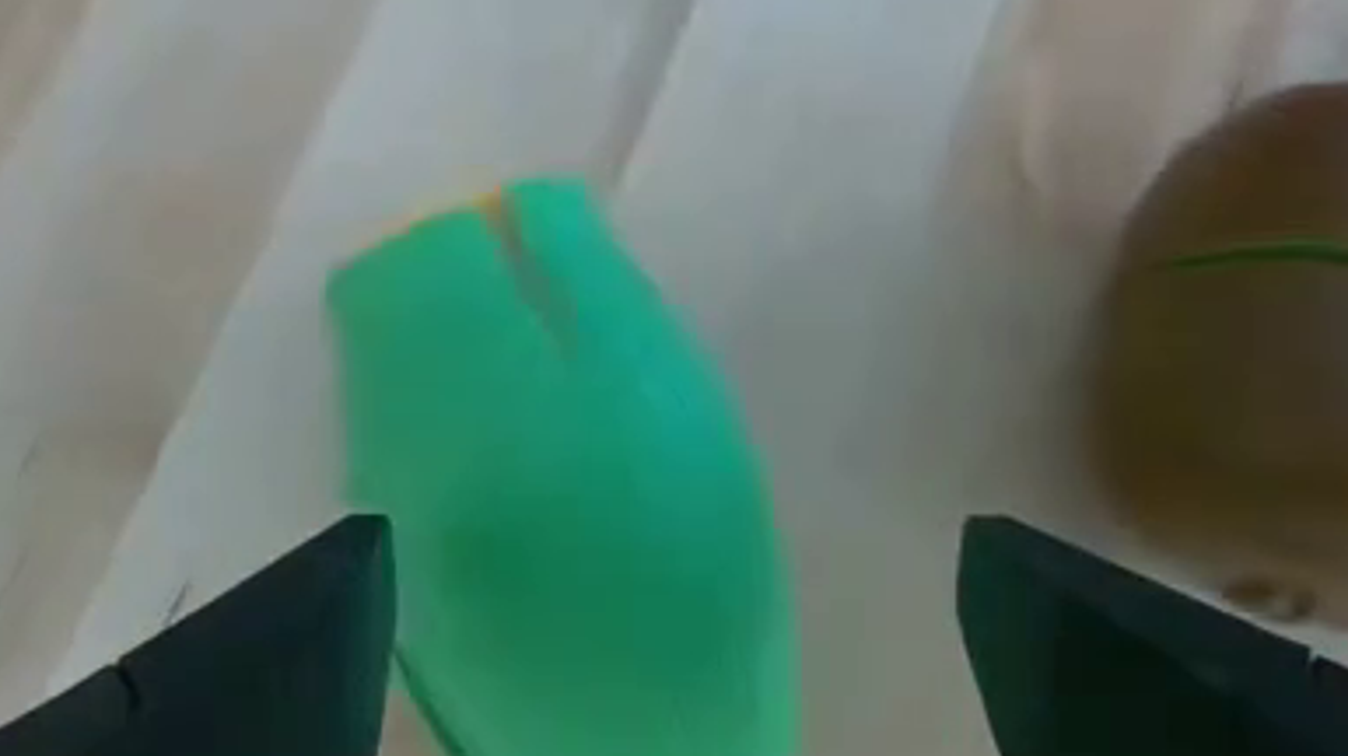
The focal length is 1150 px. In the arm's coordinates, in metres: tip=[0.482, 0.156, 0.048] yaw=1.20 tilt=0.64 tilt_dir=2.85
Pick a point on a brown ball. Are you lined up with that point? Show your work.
Brown ball: at (1325, 393)
Where the gripper would land if it went straight down: (702, 593)
Error right in the image ≈ 0.065 m
Error up in the image ≈ 0.018 m
Image right, in the arm's axes = (cos(yaw), sin(yaw)) = (cos(1.20), sin(1.20)) = (0.362, 0.932)
Image up, in the arm's axes = (-sin(yaw), cos(yaw)) = (-0.932, 0.362)
Move = error right × image right + error up × image up = 0.065 × (0.362, 0.932) + 0.018 × (-0.932, 0.362) = (0.007, 0.067) m
Target = tip + move = (0.482, 0.156) + (0.007, 0.067) = (0.489, 0.223) m
Distance to move = √(0.007² + 0.067²) = 0.067 m
Lined up (within 0.02 m)? 0.067 ≥ 0.02, so no
